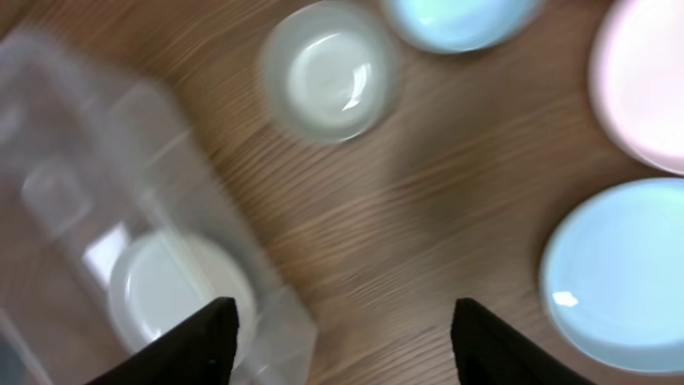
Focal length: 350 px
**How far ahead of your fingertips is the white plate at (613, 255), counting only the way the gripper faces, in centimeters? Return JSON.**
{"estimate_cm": 20.4}

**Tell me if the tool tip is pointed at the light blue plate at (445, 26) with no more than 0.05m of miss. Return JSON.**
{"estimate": false}

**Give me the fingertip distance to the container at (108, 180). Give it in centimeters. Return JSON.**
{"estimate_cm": 43.1}

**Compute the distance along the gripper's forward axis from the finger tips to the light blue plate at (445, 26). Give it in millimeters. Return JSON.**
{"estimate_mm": 286}

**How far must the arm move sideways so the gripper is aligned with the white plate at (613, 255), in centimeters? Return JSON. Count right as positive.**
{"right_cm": 26.2}

